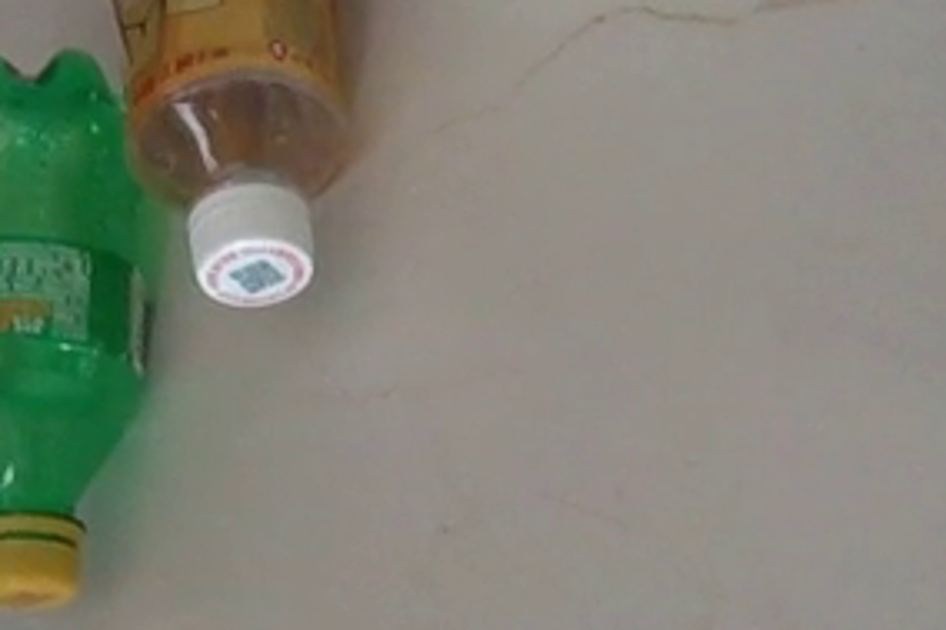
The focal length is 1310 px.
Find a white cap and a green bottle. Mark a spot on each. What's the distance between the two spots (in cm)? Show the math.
White cap: at (254, 258), depth ~ 32.0 cm
Green bottle: at (48, 225), depth ~ 36.4 cm
Gap across the image ~ 6.5 cm
Depth gap = 36.4 - 32.0 = 4.4 cm
Distance = sqrt(gap across the image**2 + depth gap**2) = sqrt(6.5**2 + 4.4**2) = 7.8 cm
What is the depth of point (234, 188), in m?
0.320
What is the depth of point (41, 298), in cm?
35.4
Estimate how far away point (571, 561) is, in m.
0.278
